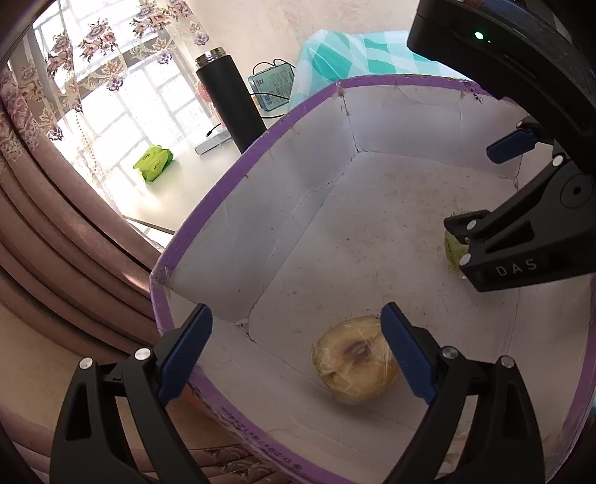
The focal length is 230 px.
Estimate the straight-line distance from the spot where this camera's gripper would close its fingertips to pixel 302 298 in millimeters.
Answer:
91

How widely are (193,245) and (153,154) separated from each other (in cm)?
67.5

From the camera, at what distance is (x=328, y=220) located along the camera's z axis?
26.6 cm

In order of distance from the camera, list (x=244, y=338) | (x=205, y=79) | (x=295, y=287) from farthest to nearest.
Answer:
(x=205, y=79) → (x=295, y=287) → (x=244, y=338)

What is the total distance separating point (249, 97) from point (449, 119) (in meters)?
0.319

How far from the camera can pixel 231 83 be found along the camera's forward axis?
302mm

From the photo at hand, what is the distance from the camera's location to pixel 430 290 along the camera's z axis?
176 millimetres

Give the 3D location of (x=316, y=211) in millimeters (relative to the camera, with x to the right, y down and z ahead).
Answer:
(24, -41, 278)

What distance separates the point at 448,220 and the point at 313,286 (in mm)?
138

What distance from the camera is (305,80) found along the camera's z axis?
237mm

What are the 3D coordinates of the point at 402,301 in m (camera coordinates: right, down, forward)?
(0.092, 0.049, 0.181)

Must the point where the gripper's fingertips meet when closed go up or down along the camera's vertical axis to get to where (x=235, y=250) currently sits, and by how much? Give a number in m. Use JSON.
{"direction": "up", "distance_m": 0.030}

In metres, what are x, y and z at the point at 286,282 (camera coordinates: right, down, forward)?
(-0.011, 0.039, 0.238)

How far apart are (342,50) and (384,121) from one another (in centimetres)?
14.5

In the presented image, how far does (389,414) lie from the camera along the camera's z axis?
0.128 meters

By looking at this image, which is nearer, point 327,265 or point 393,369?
point 393,369

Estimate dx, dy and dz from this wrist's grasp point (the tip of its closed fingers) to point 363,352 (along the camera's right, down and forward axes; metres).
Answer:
(0.044, 0.037, 0.007)

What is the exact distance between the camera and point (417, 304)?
6.85 inches

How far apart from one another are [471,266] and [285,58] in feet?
2.888

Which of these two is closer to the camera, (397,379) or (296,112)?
(397,379)

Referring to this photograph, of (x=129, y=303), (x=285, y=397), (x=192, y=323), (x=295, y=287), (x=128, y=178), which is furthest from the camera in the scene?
(x=128, y=178)

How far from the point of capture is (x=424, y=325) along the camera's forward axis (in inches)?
6.34

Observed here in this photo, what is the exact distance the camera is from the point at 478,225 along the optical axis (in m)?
0.090

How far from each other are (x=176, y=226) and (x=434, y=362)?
1.319 ft

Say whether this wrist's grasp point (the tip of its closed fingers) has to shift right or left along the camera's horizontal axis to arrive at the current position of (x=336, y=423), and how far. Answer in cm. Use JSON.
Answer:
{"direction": "right", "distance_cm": 2.4}

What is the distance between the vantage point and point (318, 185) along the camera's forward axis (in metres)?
0.274

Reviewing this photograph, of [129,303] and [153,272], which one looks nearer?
[153,272]
